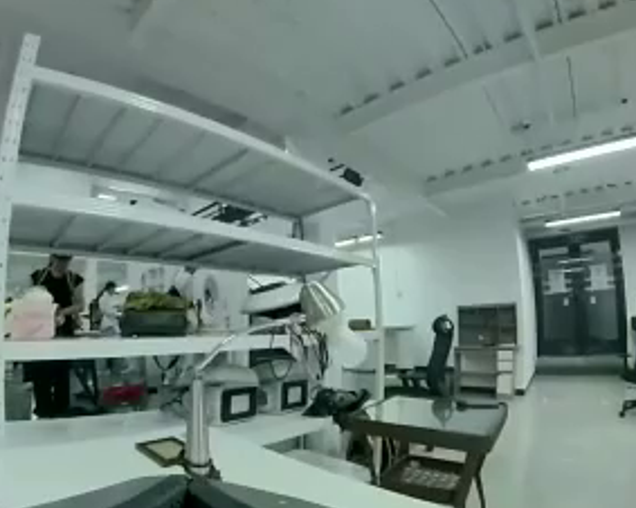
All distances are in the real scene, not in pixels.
| Euclidean distance point (84, 48) to point (46, 225) | 1.41 metres |
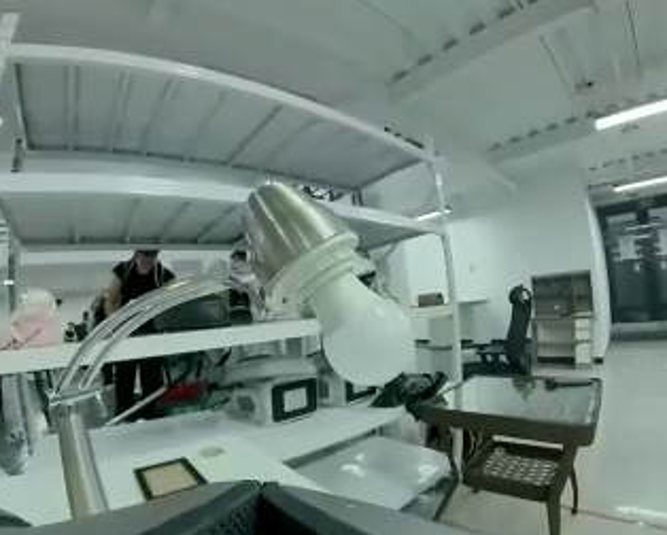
| Euclidean distance point (241, 432) to point (204, 128) | 1.18 metres |
